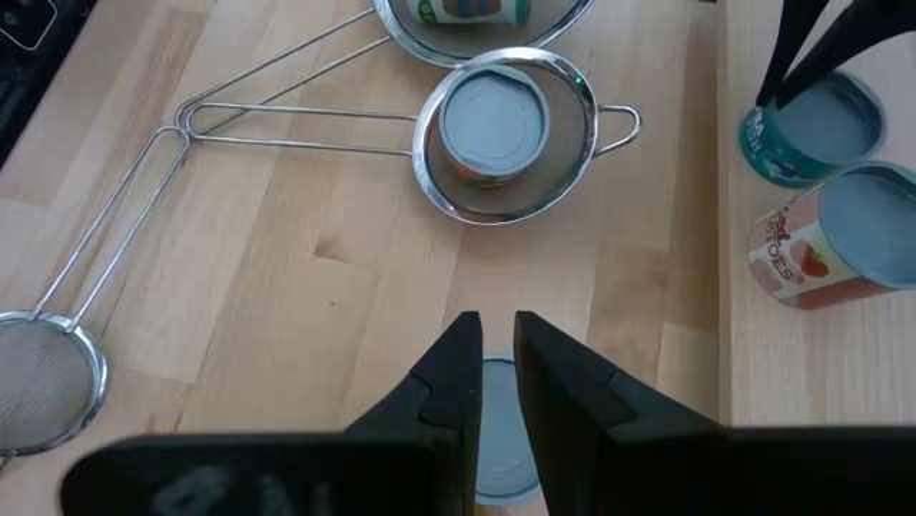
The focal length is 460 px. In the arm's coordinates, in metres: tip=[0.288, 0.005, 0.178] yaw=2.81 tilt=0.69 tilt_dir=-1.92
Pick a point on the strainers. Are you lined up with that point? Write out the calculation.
Strainers: at (568, 132)
Where the gripper would land, going straight down: (467, 386)
Error right in the image: about 0.059 m
Error up in the image: about 0.142 m
Image right, in the arm's axes = (cos(yaw), sin(yaw)) = (cos(2.81), sin(2.81)) = (-0.946, 0.326)
Image up, in the arm's axes = (-sin(yaw), cos(yaw)) = (-0.326, -0.946)
Move = error right * image right + error up * image up = 0.059 * (-0.946, 0.326) + 0.142 * (-0.326, -0.946) = (-0.102, -0.115) m
New position = tip + move = (0.288, 0.005) + (-0.102, -0.115) = (0.186, -0.110) m
Length of the move = sqrt((-0.102)^2 + (-0.115)^2) = 0.154 m
Lined up (within 0.02 m)? 0.154 >= 0.02, so no
